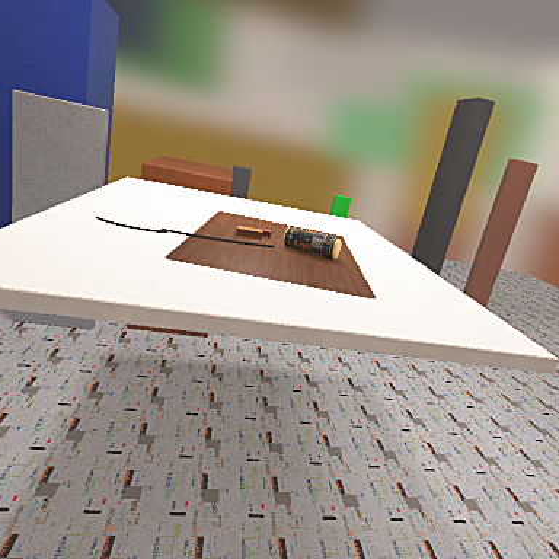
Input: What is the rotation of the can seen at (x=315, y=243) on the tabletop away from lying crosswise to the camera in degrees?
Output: 25
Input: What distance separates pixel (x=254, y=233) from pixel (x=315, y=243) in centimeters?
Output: 16.4
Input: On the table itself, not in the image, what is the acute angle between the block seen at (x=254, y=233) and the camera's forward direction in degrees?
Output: 79
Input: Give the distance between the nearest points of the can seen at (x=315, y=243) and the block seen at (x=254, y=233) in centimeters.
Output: 6.1
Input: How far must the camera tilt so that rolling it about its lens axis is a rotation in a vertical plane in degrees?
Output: 18
